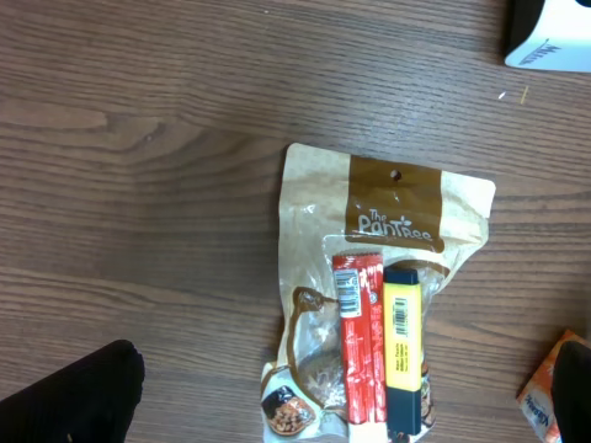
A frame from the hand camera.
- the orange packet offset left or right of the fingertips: 6.1 inches right.
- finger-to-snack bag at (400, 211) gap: 7.4 inches.
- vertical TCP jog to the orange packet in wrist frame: 7.6 inches down.
